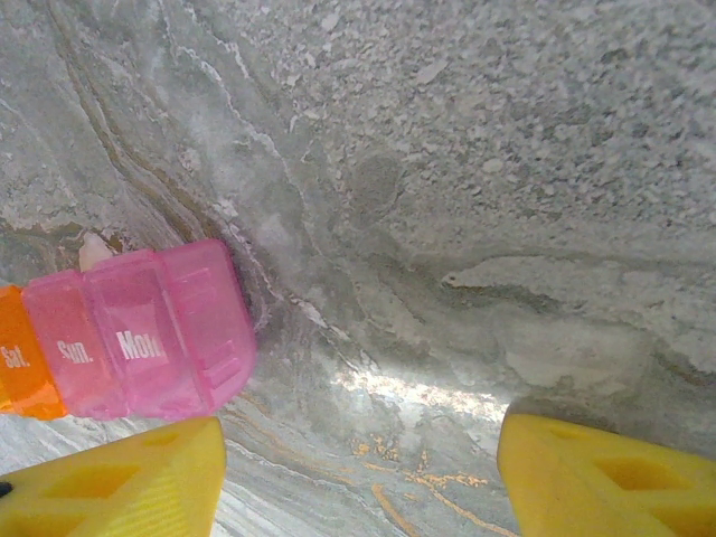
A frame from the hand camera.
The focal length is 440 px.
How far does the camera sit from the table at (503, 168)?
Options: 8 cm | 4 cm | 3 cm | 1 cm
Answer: 8 cm
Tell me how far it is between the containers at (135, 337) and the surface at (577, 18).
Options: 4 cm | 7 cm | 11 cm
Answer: 11 cm
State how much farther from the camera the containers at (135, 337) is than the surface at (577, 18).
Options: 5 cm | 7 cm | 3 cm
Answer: 3 cm
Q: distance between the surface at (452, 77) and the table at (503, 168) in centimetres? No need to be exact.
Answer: 2 cm
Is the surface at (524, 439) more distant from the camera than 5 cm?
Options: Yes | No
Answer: Yes
